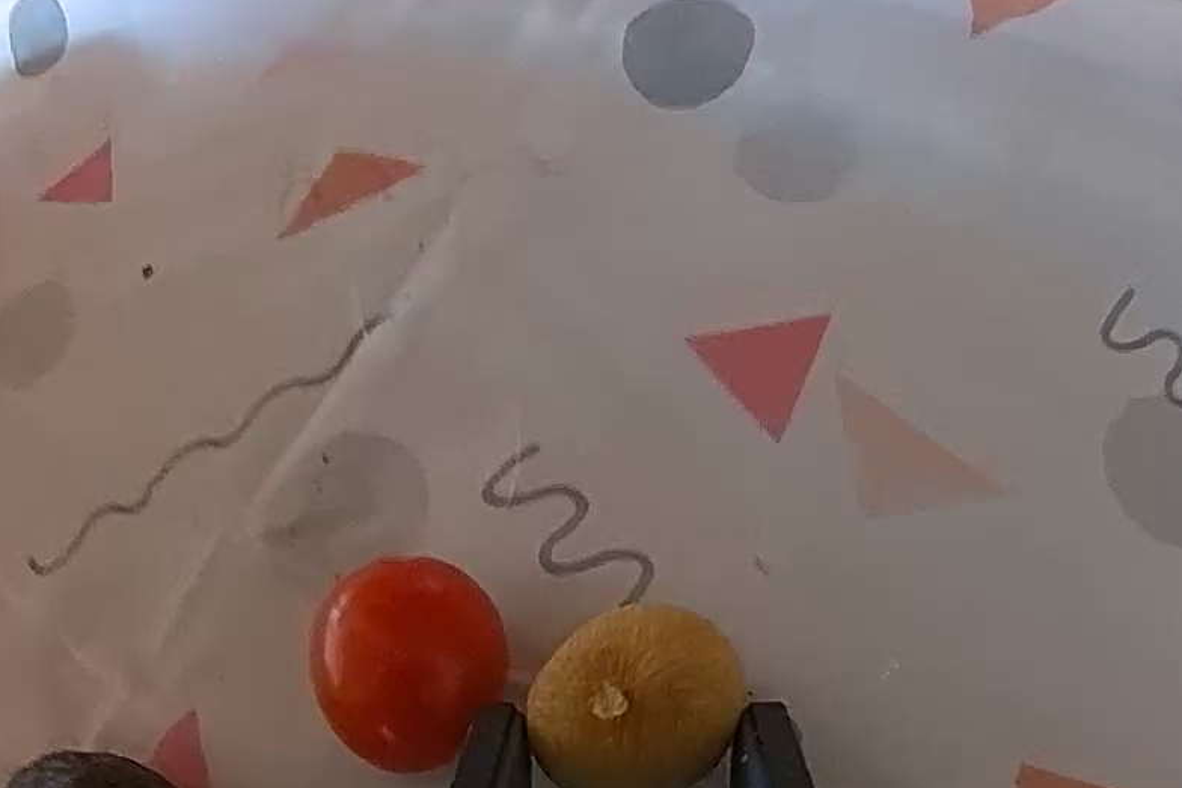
<question>If a wiper moved rightward across the whole photo, which would it pass later, the red tomato near [409, 638] or the small tan fruit near [635, 705]?</question>
<answer>The small tan fruit</answer>
<question>Starting at the middle of the photo, does the path to the red tomato near [409, 638] head away from or towards the right border?</question>
<answer>Away from</answer>
